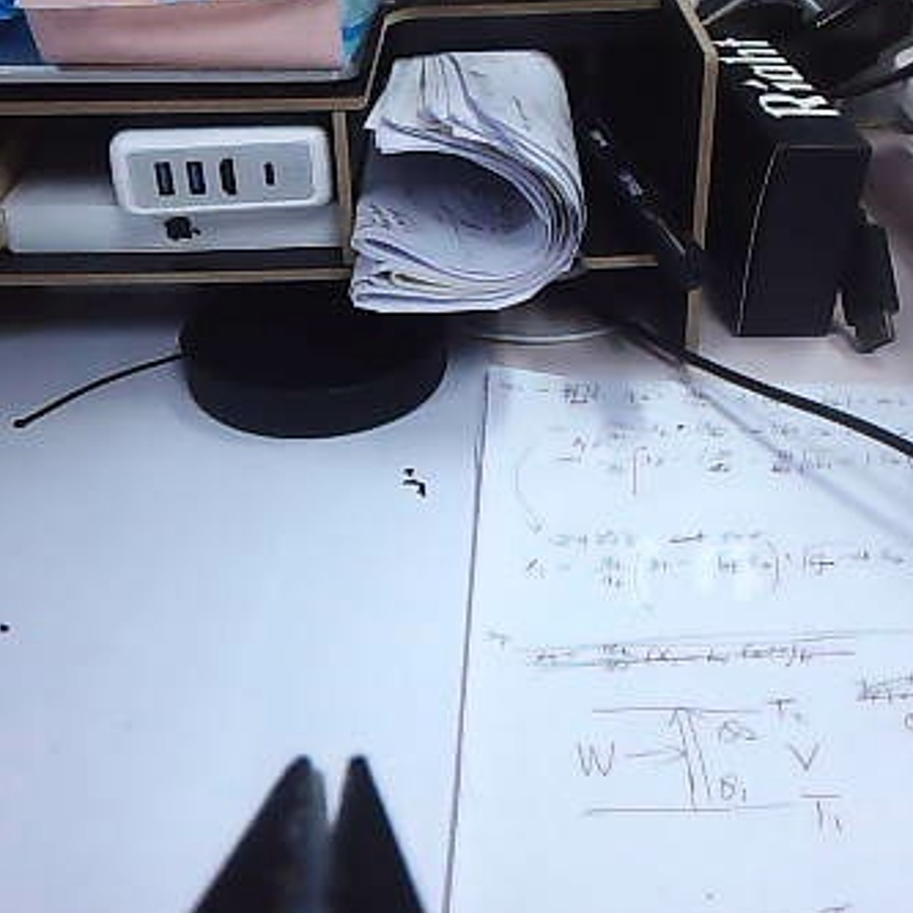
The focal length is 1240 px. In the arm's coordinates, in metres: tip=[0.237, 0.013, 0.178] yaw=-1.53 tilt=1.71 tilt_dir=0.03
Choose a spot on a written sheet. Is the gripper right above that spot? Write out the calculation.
Written sheet: pixel (823, 653)
Spot straight below the gripper: below the picture
Error right in the picture ≈ 0.099 m
Error up in the picture ≈ 0.198 m
Picture right, in the arm's axes = (cos(yaw), sin(yaw)) = (cos(-1.53), sin(-1.53)) = (0.041, -0.999)
Picture up, in the arm's axes = (-sin(yaw), cos(yaw)) = (0.999, 0.041)
Move = error right * picture right + error up * picture up = 0.099 * (0.041, -0.999) + 0.198 * (0.999, 0.041) = (0.202, -0.091) m
Target = tip + move = (0.237, 0.013) + (0.202, -0.091) = (0.439, -0.078) m
Length of the move = sqrt(0.202^2 + (-0.091)^2) = 0.222 m
Lined up (within 0.02 m)? 0.222 >= 0.02, so no
